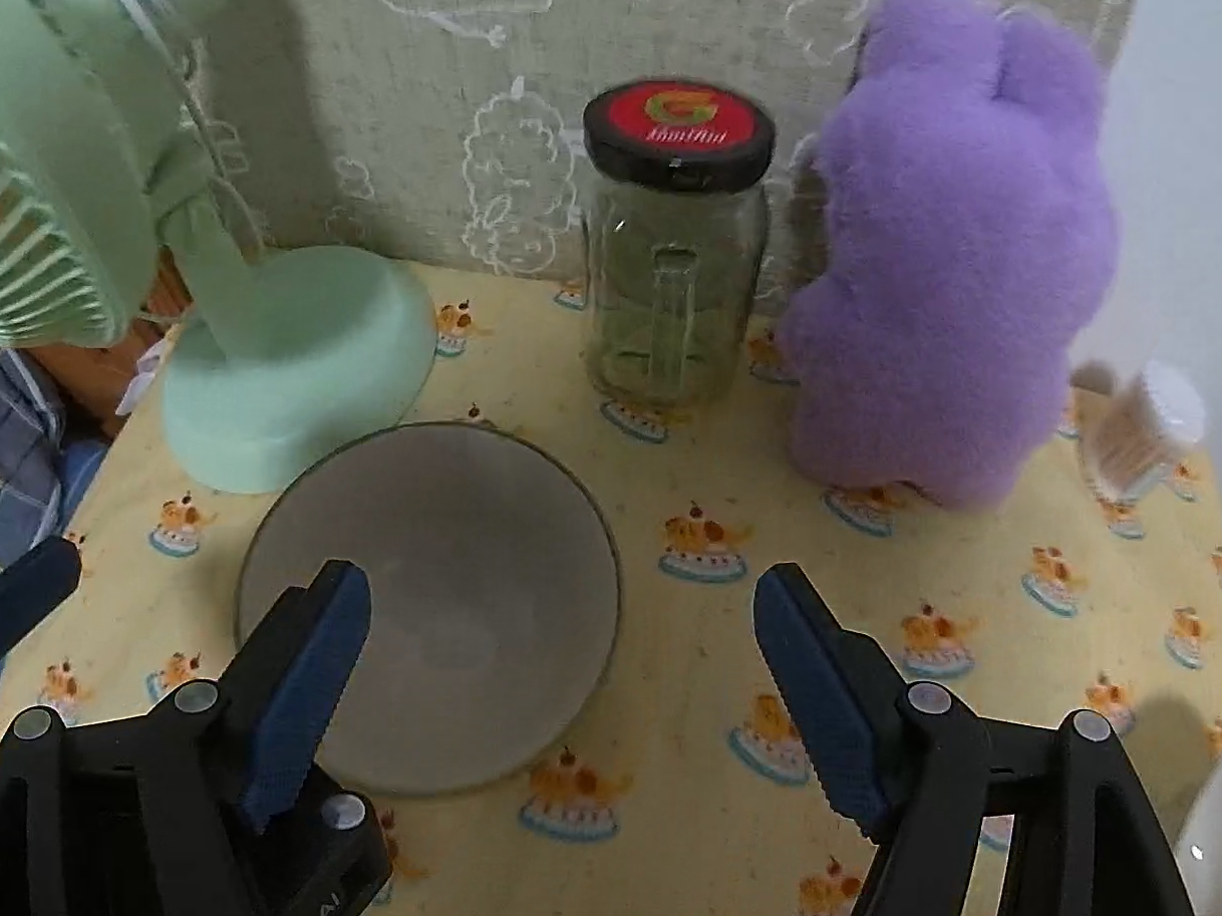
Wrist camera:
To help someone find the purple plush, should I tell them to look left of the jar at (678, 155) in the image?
No.

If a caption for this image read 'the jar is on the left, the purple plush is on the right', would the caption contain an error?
No.

